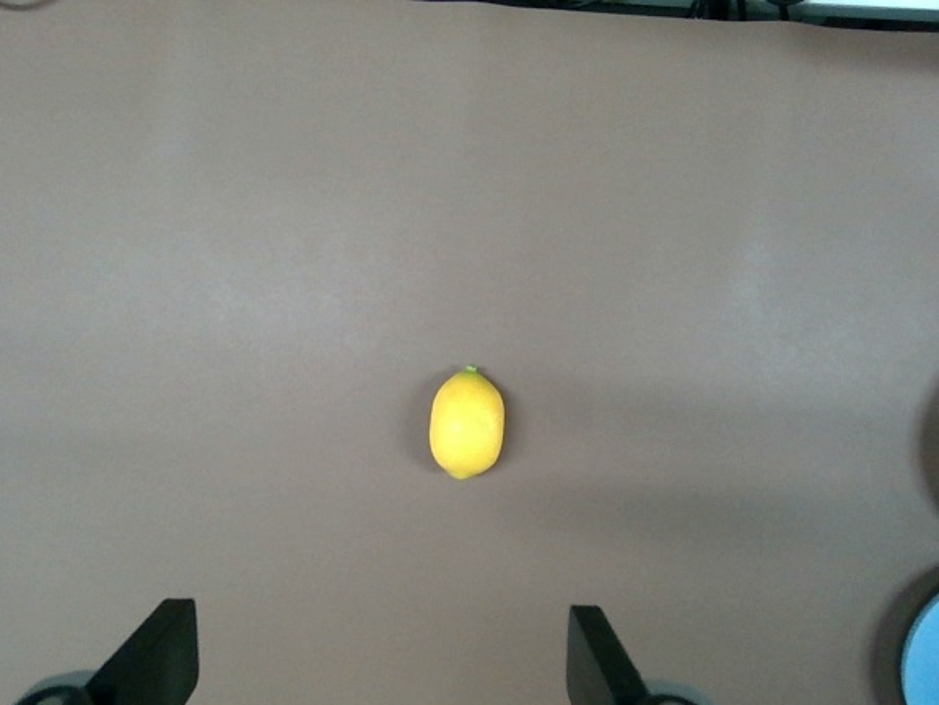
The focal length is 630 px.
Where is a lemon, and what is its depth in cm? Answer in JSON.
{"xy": [467, 419], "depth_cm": 50.1}
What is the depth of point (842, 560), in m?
0.550
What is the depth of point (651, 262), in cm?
53.7
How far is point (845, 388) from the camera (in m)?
0.537
